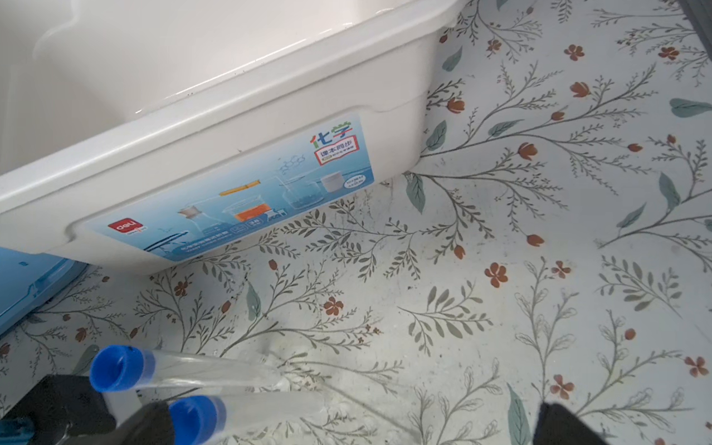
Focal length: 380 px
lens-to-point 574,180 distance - 30 centimetres
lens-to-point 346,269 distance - 31 centimetres
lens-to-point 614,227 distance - 28 centimetres
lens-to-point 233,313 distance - 31 centimetres
